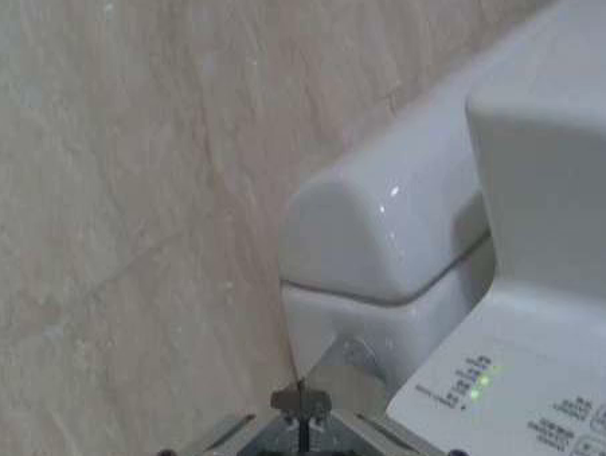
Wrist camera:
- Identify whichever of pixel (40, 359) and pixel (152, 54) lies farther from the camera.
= pixel (152, 54)
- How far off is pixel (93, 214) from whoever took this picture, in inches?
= 11.3
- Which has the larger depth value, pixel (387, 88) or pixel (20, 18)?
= pixel (387, 88)
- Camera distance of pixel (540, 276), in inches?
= 9.3
